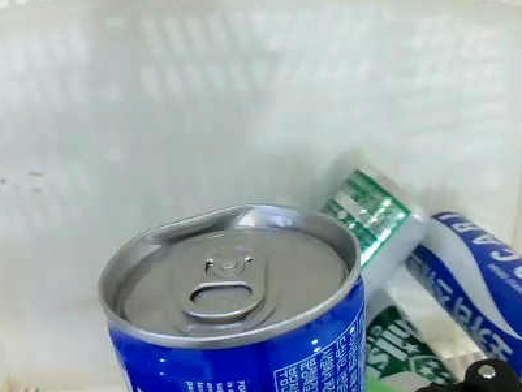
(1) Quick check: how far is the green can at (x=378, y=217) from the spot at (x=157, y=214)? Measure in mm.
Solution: roughly 120 mm
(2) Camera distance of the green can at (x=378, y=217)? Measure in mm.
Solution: roughly 231 mm
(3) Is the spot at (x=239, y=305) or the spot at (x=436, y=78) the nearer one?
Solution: the spot at (x=239, y=305)
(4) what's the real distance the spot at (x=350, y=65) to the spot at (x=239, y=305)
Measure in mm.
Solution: roughly 200 mm
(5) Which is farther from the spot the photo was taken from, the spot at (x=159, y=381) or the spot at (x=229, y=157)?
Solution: the spot at (x=229, y=157)
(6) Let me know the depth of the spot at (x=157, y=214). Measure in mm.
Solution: roughly 259 mm
